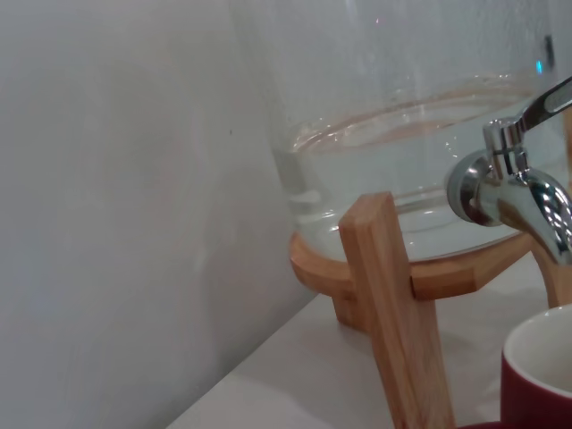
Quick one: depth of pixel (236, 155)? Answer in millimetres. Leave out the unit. 414
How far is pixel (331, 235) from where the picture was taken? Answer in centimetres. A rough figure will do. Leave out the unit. 27
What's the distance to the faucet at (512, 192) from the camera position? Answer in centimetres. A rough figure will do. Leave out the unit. 21
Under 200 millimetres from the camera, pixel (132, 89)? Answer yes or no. No.
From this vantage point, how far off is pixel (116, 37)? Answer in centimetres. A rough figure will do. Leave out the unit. 34
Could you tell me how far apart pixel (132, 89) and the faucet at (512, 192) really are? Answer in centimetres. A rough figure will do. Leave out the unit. 24
